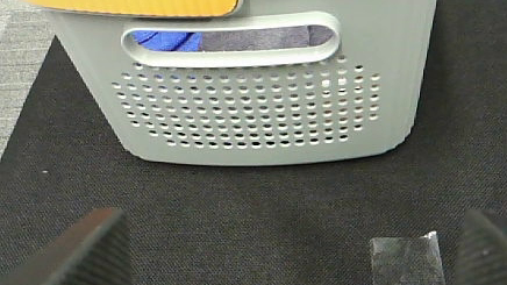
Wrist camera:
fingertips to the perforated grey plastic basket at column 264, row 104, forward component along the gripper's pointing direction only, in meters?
0.238 m
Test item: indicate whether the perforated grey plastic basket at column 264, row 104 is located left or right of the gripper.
Left
